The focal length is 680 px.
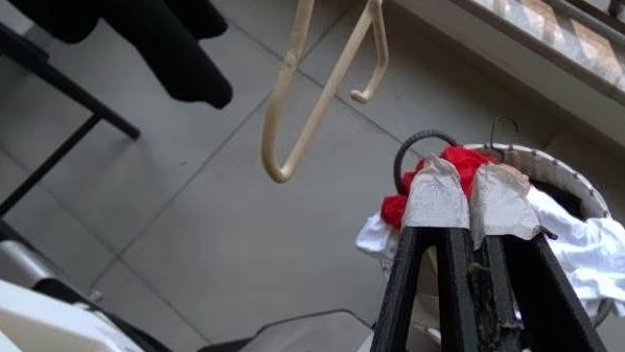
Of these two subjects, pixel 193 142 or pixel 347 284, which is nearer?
pixel 347 284

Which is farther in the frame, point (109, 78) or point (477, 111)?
point (109, 78)

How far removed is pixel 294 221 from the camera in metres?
1.525

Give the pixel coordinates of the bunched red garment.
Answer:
[396,207]

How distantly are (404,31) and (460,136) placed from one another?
304 millimetres

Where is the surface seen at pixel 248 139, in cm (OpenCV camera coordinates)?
(-14.2, -8.4, 163.2)

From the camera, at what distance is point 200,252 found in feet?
5.141

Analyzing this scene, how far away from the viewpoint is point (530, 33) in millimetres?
1231

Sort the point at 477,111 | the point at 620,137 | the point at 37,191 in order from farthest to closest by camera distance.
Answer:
the point at 37,191
the point at 477,111
the point at 620,137

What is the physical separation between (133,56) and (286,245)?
67.5 cm

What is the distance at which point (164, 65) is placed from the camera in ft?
3.249

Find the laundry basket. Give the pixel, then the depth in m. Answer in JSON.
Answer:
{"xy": [562, 173], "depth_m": 1.065}

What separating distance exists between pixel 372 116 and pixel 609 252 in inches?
28.14

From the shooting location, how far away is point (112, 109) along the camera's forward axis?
177.7 cm

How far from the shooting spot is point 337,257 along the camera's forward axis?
146.6 centimetres

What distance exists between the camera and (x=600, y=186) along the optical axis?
1.351 metres

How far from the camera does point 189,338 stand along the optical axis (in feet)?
4.913

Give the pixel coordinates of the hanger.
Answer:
(299, 41)

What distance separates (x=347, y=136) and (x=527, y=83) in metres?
0.419

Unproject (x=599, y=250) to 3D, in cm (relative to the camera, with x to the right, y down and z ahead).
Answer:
(43.1, 11.1, 96.8)
